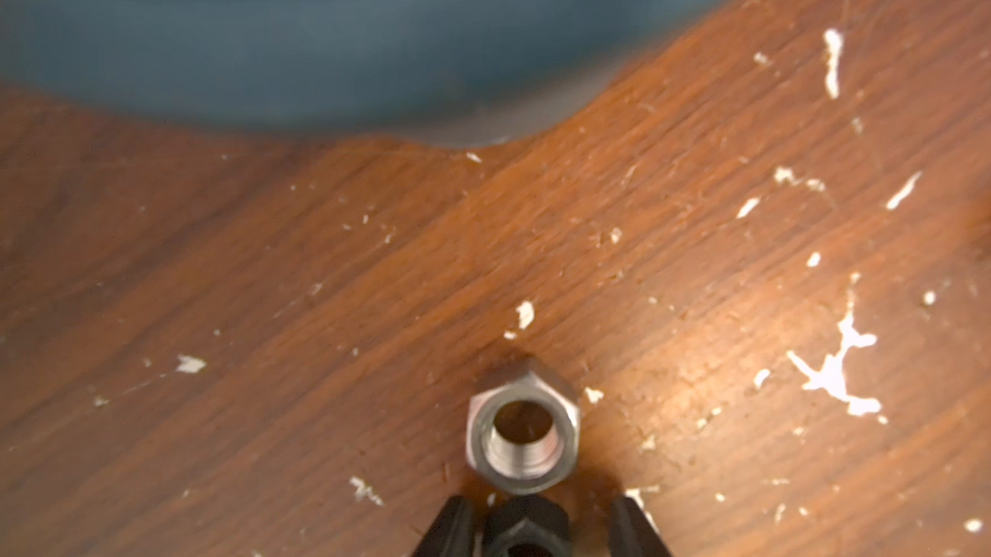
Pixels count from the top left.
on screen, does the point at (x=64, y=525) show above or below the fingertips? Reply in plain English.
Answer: In the image, the point at (x=64, y=525) is below the fingertips.
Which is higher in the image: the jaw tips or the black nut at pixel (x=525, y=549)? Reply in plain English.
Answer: The jaw tips are higher in the image.
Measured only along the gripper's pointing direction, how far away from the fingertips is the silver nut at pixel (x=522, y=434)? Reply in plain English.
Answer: The forward distance from the fingertips along the gripper's pointing direction to the silver nut at pixel (x=522, y=434) is 0.2 inches.
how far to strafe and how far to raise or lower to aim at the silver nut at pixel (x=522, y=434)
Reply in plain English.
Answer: Aligning the claw with the silver nut at pixel (x=522, y=434) in the end effector's frame takes 0.1 inches to the left and 0.7 inches up.
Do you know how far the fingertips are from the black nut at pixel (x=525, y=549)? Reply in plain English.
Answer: Straight-line range from the fingertips to the black nut at pixel (x=525, y=549): 0.4 inches.
